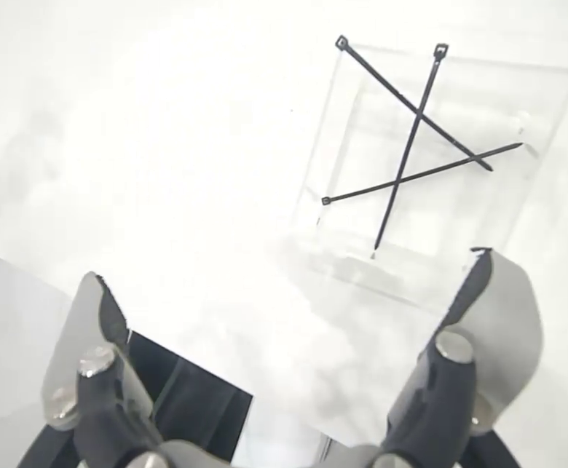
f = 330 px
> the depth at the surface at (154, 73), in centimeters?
25.3 cm
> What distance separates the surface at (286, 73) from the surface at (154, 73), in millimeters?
108 mm
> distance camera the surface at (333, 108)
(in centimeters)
19.9 cm
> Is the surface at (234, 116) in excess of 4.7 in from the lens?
yes
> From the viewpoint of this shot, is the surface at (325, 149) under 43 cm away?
yes
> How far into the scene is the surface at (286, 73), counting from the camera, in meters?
0.211 m
